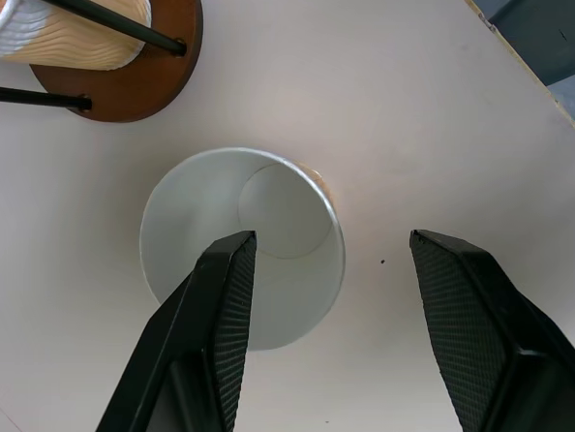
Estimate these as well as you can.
I want to know how far the surface at column 354, row 213 is from the camera. Give it in centimetres.
The camera is 21.5 cm from the surface at column 354, row 213.
Is the surface at column 222, row 291 farther from the camera than the surface at column 545, row 132, or is it the other way around?
The surface at column 545, row 132 is further away.
How much distance separates the camera from the surface at column 439, row 350 in centimetres?
8.6 cm from the camera.
How far from the surface at column 545, row 132 is the surface at column 283, row 91 in centimetres?
Somewhere around 13.6 cm.
How far away from the viewer does the surface at column 283, row 91 sit in centimetres?
20.7 cm.
